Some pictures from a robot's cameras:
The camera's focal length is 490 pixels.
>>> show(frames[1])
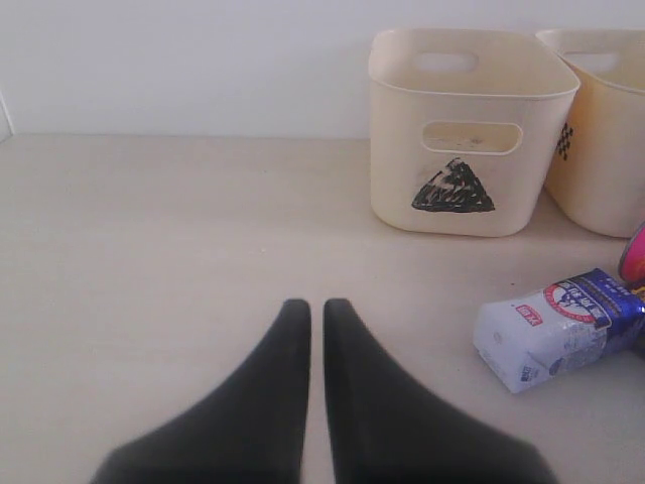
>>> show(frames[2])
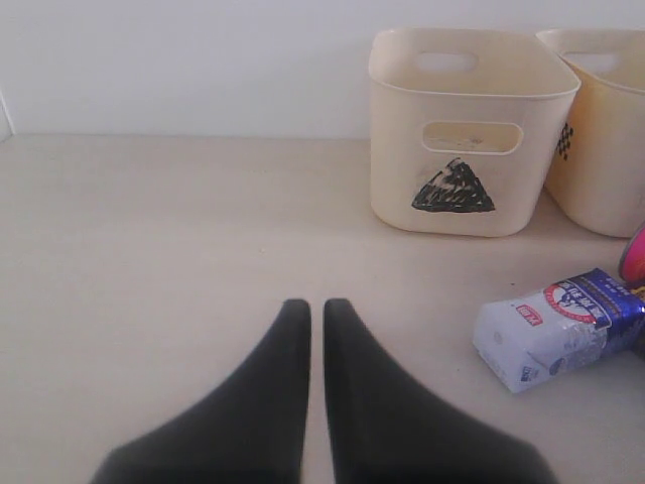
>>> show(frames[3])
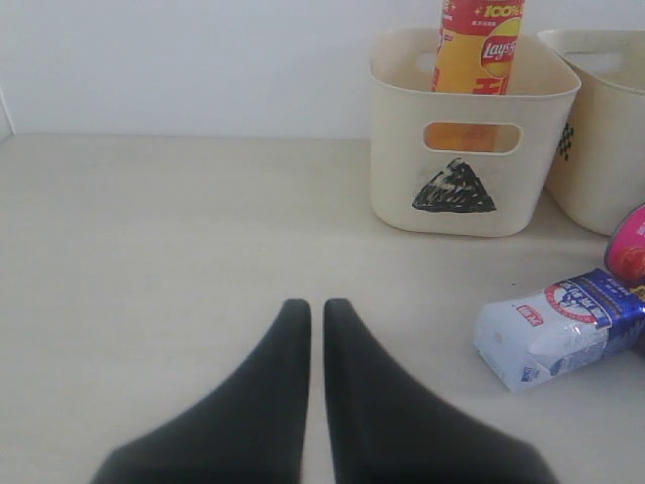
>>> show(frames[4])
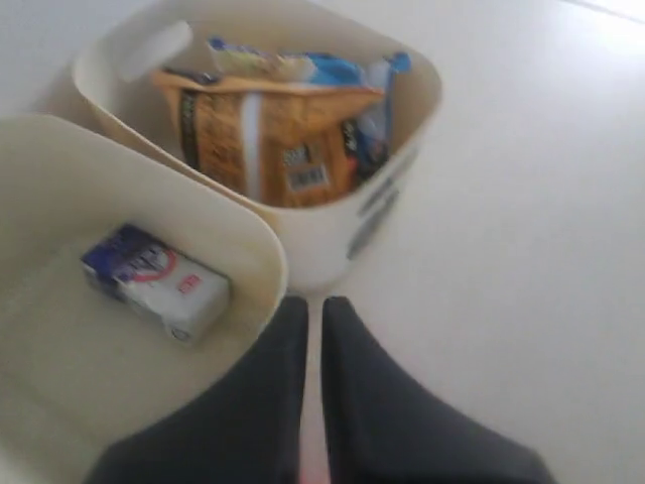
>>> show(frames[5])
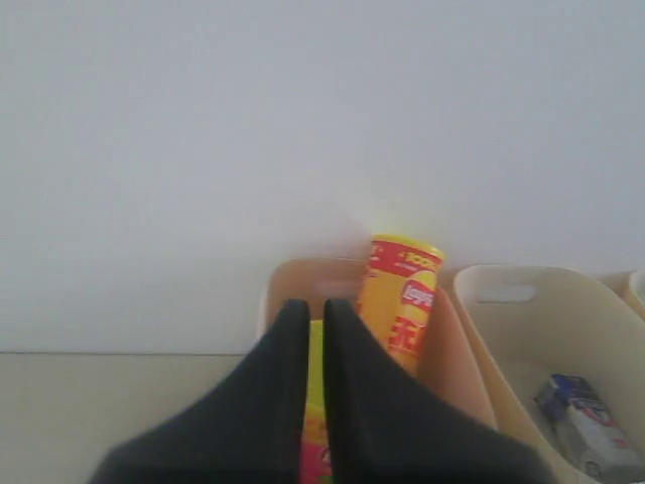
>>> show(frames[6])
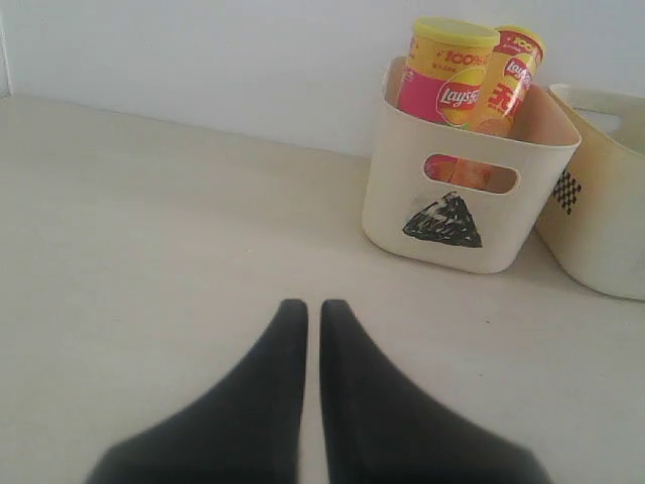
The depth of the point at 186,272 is 43.8 cm.
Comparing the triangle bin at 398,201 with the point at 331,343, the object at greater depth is the triangle bin at 398,201.
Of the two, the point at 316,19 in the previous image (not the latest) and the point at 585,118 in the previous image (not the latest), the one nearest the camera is the point at 316,19 in the previous image (not the latest).
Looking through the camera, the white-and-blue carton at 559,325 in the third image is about 32.1 cm away.
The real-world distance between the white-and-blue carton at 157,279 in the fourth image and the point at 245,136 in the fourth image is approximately 12.5 cm.
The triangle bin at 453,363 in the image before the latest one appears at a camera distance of 44.7 cm.
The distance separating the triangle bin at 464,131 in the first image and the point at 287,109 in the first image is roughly 25.3 cm.
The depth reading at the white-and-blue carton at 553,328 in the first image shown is 31.9 cm.
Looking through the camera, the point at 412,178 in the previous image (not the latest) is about 45.4 cm away.
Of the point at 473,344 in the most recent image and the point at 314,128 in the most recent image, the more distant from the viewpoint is the point at 314,128 in the most recent image.
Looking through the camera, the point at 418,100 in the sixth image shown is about 45.9 cm away.
